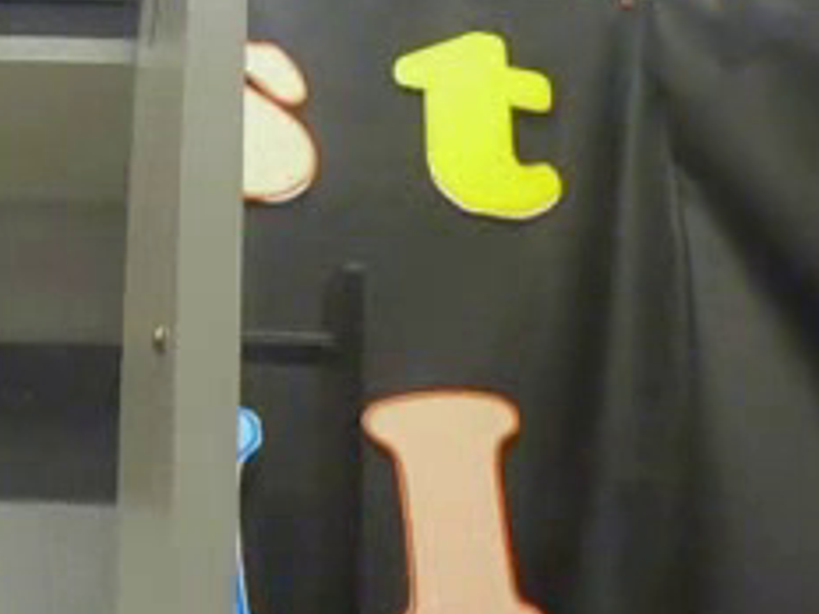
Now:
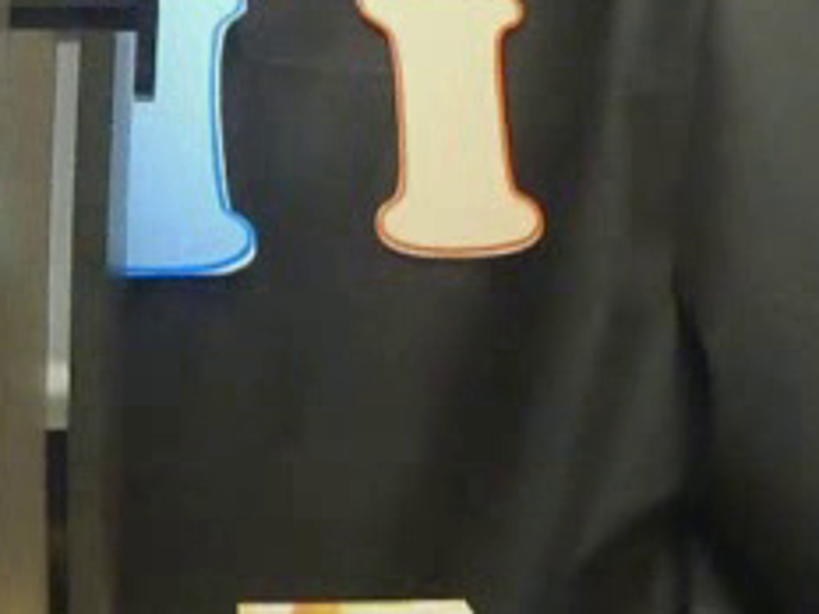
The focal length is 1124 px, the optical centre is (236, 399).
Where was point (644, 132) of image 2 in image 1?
[637, 522]
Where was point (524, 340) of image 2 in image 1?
out of view
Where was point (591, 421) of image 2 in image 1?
out of view
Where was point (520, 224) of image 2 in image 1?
out of view
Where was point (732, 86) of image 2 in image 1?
[716, 465]
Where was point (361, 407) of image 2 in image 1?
out of view
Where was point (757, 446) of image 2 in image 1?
out of view
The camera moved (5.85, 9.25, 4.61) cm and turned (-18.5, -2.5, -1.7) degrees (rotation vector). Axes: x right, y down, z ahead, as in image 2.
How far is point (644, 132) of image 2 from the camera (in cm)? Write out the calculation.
Same point in image 1: (637, 522)
Lens distortion: too large to triangulate
Estimated depth ≈ 102.0 cm
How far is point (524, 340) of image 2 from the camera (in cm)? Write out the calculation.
Same point in image 1: out of view, so can't triangulate
Estimated depth ≈ 103.5 cm
